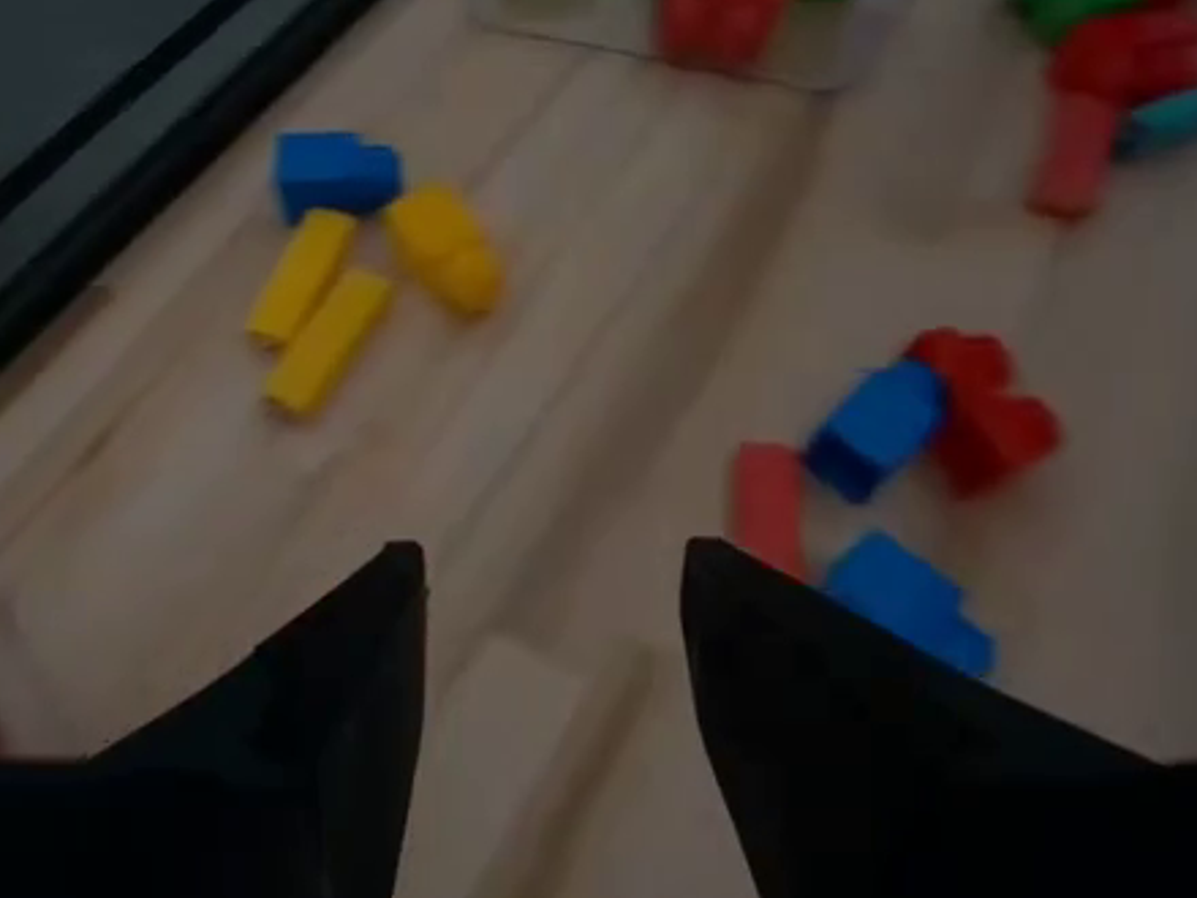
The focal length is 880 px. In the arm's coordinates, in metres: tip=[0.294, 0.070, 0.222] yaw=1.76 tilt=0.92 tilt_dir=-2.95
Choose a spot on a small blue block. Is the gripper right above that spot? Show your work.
Small blue block: at (880, 425)
Going straight down, the gripper lands at: (515, 849)
Error right in the image ≈ 0.140 m
Error up in the image ≈ 0.142 m
Image right, in the arm's axes = (cos(yaw), sin(yaw)) = (cos(1.76), sin(1.76)) = (-0.188, 0.982)
Image up, in the arm's axes = (-sin(yaw), cos(yaw)) = (-0.982, -0.188)
Move = error right · image right + error up · image up = 0.140 · (-0.188, 0.982) + 0.142 · (-0.982, -0.188) = (-0.166, 0.111) m
Target = tip + move = (0.294, 0.070) + (-0.166, 0.111) = (0.128, 0.181) m
Length of the move = √((-0.166)² + 0.111²) = 0.200 m
Lined up (within 0.02 m)? 0.200 ≥ 0.02, so no
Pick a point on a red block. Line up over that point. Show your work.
Red block: at (765, 463)
Going straight down, the gripper lands at: (515, 849)
Error right in the image ≈ 0.100 m
Error up in the image ≈ 0.137 m
Image right, in the arm's axes = (cos(yaw), sin(yaw)) = (cos(1.76), sin(1.76)) = (-0.188, 0.982)
Image up, in the arm's axes = (-sin(yaw), cos(yaw)) = (-0.982, -0.188)
Move = error right · image right + error up · image up = 0.100 · (-0.188, 0.982) + 0.137 · (-0.982, -0.188) = (-0.153, 0.072) m
Target = tip + move = (0.294, 0.070) + (-0.153, 0.072) = (0.141, 0.142) m
Length of the move = √((-0.153)² + 0.072²) = 0.169 m
Lined up to begin with (within 0.02 m)? 0.169 ≥ 0.02, so no
